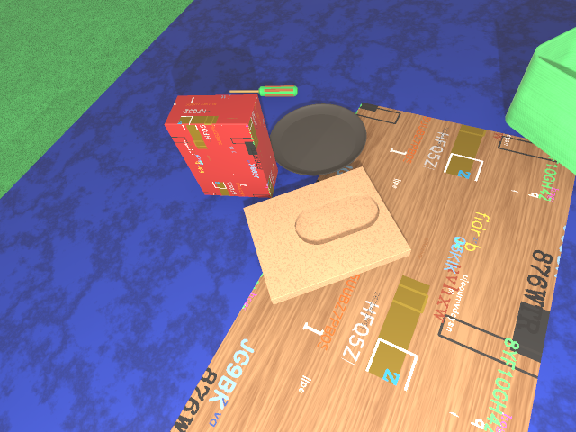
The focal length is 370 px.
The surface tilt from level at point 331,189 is 0°.
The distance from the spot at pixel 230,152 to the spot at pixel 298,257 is 14 cm.
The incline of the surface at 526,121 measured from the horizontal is 90°.
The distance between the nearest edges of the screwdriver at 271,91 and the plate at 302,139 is 4 cm.
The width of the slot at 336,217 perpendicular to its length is 5 cm.
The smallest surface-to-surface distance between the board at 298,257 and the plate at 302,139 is 1 cm.
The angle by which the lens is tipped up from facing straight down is 34°.
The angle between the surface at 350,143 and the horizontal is 1°.
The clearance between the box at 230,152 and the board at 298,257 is 1 cm.
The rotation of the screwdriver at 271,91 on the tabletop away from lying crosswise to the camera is 10°.
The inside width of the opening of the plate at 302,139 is 13 cm.
